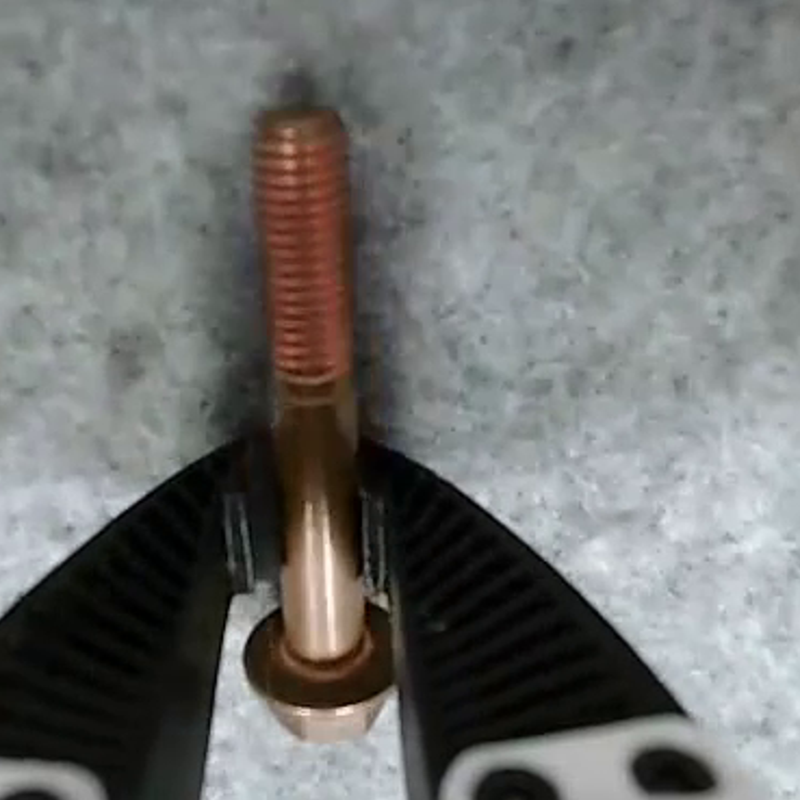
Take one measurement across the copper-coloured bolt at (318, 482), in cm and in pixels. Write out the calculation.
Physical size ≈ 7.4 cm
Endpoints: (318, 109), (318, 738)
Size in the image = 738 - 109 = 629 px
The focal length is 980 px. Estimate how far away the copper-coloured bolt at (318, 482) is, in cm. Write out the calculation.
Distance = focal length × physical size / size in the image = 980 × 7.4 / 629 = 11.5 cm
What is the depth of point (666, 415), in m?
0.117
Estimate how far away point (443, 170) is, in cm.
10.6
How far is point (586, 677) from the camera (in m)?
0.087
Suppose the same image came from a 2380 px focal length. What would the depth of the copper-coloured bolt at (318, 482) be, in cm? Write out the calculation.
Distance = focal length × physical size / size in the image = 2380 × 7.4 / 629 = 28.0 cm
